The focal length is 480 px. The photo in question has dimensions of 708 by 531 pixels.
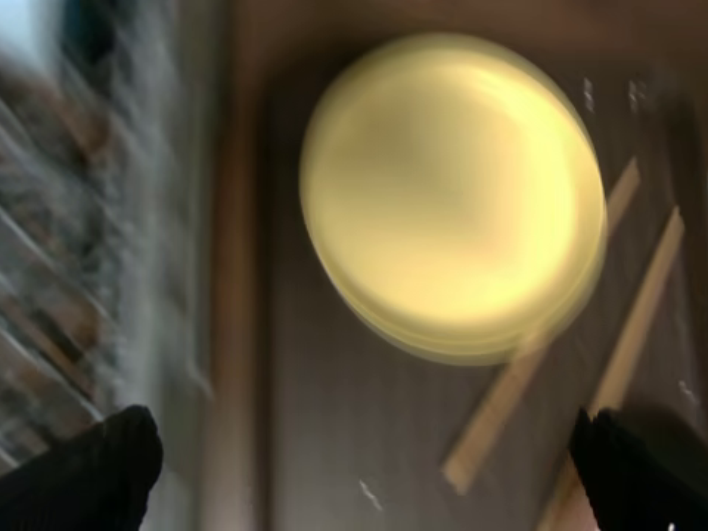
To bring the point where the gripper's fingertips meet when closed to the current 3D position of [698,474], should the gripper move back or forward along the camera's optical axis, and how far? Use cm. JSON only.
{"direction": "back", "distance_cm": 3.0}

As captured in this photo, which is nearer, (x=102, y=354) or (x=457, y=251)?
(x=102, y=354)

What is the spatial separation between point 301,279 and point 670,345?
0.804 ft

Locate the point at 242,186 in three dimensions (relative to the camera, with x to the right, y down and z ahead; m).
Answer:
(-0.066, -0.047, 0.286)

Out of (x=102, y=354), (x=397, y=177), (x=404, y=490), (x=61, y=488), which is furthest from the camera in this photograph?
(x=397, y=177)

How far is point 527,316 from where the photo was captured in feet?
0.976

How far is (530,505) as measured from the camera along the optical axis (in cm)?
28.2

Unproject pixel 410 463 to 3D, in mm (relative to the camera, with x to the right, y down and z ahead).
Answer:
(33, 115, 277)

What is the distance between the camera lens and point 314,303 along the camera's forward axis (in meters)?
0.283

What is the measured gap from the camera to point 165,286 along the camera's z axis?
259mm

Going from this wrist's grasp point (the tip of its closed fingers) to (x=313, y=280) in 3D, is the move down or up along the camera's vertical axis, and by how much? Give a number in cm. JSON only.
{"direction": "up", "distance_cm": 2.5}

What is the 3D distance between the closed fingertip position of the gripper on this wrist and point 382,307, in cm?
19.3

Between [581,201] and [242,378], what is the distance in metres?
0.240

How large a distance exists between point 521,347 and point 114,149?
0.263 meters

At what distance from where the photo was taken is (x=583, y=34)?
335 mm

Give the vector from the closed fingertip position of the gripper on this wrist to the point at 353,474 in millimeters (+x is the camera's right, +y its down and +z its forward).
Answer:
(-2, 85, 177)

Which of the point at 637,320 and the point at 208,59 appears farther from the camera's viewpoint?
the point at 637,320

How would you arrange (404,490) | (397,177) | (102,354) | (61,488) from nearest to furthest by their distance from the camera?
(61,488) < (102,354) < (404,490) < (397,177)

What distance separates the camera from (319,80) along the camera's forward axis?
0.302 m

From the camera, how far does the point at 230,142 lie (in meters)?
0.289

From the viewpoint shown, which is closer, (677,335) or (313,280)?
(313,280)

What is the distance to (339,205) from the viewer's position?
0.291 metres

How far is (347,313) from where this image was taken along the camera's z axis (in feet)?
0.934

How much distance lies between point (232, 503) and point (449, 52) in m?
0.303

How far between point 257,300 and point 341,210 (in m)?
0.073

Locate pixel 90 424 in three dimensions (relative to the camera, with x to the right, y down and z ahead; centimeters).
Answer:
(-13.6, 8.2, 24.9)

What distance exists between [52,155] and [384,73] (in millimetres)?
198
